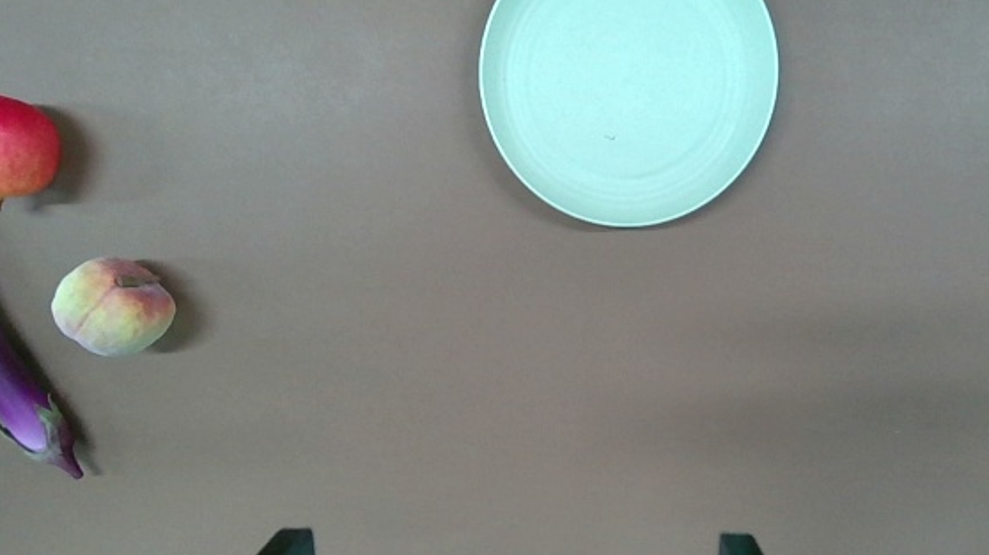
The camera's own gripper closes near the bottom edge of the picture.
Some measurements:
For the fingers to point straight at the mint plate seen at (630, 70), how much horizontal and vertical travel is needed, in inches? Count right and up as positive.
Answer:
[2.5, 7.6]
What's the distance from my viewpoint to the mint plate, in inches?
Answer:
21.1
